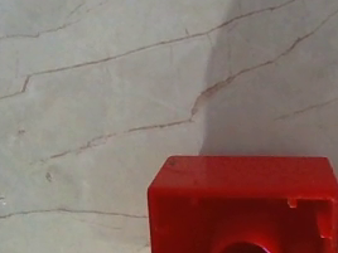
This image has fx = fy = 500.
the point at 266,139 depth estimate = 100 mm
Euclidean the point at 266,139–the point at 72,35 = 44 mm
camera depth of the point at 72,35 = 102 mm
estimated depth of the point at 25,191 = 113 mm
